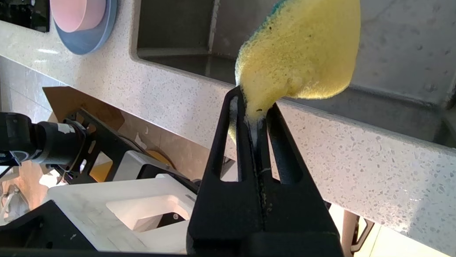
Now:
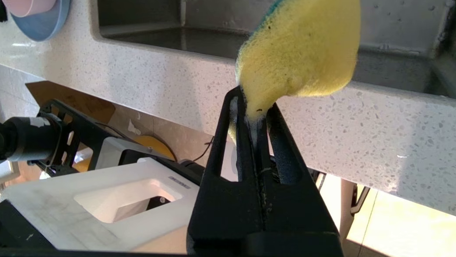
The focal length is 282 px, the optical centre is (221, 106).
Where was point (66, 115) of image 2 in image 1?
[90, 124]
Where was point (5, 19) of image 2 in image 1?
[46, 30]
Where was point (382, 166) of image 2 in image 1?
[394, 206]
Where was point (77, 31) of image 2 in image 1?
[116, 49]
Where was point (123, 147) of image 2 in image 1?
[142, 161]
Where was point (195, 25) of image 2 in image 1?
[220, 54]
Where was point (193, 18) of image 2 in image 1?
[219, 47]
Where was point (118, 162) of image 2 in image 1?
[137, 176]
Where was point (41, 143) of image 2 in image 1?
[65, 149]
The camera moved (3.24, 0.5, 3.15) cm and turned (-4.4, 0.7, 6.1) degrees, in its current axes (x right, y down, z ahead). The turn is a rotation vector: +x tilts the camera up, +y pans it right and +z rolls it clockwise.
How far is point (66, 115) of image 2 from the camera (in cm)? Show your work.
Match in image 1: (90, 124)
Lens distortion: small
With the camera's turn undone = (90, 124) rotated by (4.4, -0.7, -6.1) degrees = (88, 116)
Parallax in x = 88 - 66 = 22 px
Pixels from centre = 88 - 221 = -133 px
Depth = (focal length * move right - pixels from centre * move ahead) / parallax = (282 * 3.24 - (-133) * 3.15) / 22 = (913.68 - (-418.95)) / 22 = 1332.63 / 22 = 60.6 cm
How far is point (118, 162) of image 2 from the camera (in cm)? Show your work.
Match in image 1: (137, 176)
Lens distortion: small
With the camera's turn undone = (137, 176) rotated by (4.4, -0.7, -6.1) degrees = (141, 162)
Parallax in x = 141 - 118 = 23 px
Pixels from centre = 141 - 221 = -80 px
Depth = (focal length * move right - pixels from centre * move ahead) / parallax = (282 * 3.24 - (-80) * 3.15) / 23 = (913.68 - (-252)) / 23 = 1165.68 / 23 = 50.7 cm
